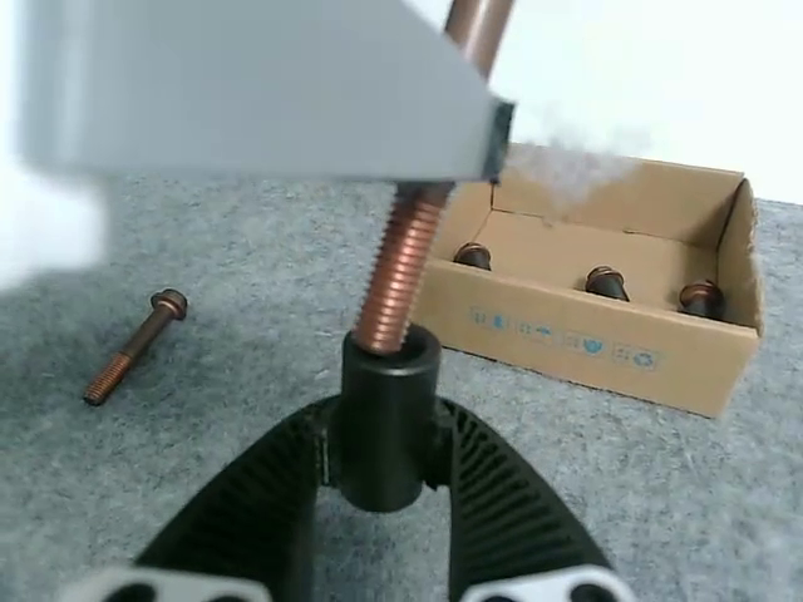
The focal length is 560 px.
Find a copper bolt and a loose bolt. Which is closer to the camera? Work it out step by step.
Copper bolt: at (402, 262), depth ≈ 10.2 cm
Loose bolt: at (133, 346), depth ≈ 29.2 cm
Depths: 10.2 < 29.2
Closer: copper bolt
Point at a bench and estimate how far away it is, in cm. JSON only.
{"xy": [190, 238], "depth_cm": 38.6}
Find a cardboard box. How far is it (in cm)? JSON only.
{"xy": [591, 346], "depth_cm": 25.6}
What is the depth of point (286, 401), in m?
0.268
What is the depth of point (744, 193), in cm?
32.7
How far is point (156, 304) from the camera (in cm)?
31.3
